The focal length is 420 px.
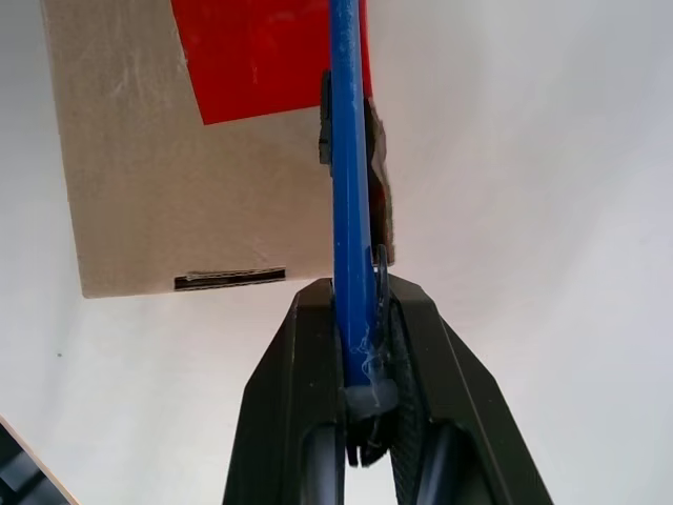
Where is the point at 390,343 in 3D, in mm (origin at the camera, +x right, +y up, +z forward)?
(10, -16, 73)

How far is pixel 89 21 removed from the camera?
126mm

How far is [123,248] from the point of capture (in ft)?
0.428

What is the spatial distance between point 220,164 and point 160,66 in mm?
35

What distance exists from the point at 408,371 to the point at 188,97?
11.0 cm

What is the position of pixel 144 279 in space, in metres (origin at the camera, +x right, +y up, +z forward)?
(-0.060, -0.009, 0.132)

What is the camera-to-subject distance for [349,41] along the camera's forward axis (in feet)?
0.289

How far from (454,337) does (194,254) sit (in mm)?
91

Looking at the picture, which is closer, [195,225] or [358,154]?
[358,154]

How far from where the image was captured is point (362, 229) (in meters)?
0.076

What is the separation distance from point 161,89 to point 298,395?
11.1cm

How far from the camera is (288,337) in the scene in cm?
7.1

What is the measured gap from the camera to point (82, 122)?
0.128m

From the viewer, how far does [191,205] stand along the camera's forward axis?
0.434 ft

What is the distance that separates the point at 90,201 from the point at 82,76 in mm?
39

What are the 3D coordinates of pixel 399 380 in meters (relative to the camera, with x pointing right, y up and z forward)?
(0.011, -0.021, 0.068)

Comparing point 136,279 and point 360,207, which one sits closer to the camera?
point 360,207

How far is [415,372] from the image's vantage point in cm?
6.2

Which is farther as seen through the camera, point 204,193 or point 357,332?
point 204,193

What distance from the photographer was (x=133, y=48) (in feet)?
0.417

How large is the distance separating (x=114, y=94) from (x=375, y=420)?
12.4 centimetres
